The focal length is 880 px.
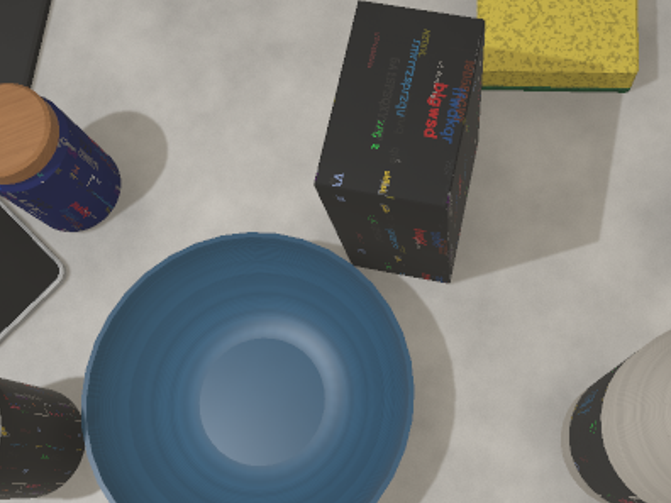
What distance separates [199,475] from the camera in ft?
1.727

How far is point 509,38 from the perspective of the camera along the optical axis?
54.7cm

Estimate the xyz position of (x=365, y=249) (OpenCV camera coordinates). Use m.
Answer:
(0.017, -0.001, 0.505)

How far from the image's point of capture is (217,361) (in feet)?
1.791

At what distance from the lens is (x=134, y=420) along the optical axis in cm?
52.9

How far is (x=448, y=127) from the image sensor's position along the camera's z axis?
40.3 centimetres

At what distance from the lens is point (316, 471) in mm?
519

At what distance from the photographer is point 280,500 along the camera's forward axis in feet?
1.687

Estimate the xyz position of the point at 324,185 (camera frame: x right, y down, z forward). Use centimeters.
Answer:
(-0.5, -3.0, 40.5)

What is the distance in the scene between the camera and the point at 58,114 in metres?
0.510

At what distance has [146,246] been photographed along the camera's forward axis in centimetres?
57.6
